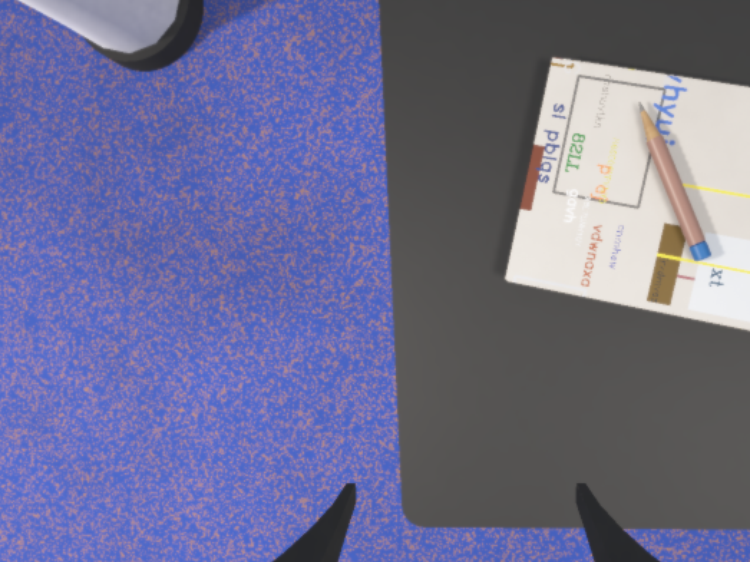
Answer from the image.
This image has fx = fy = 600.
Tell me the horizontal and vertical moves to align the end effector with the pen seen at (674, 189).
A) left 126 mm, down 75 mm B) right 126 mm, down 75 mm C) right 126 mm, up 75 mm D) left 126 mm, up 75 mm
C
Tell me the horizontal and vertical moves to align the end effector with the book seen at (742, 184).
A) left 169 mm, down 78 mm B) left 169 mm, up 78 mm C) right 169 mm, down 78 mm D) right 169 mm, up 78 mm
D
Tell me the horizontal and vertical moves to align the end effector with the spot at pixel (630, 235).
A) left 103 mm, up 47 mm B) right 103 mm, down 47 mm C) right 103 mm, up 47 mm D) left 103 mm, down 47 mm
C
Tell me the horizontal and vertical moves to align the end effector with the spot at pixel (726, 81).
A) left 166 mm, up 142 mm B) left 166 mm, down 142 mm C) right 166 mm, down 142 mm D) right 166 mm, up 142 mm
D
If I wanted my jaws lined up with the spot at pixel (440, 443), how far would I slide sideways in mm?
left 17 mm
